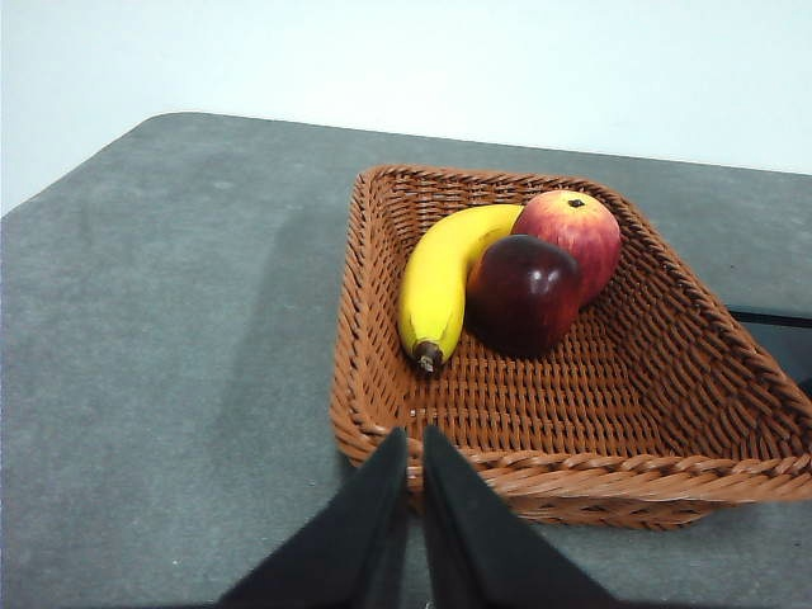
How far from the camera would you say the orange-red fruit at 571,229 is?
0.339 meters
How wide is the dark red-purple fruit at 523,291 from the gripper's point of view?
0.059 meters
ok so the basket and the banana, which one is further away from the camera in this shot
The banana
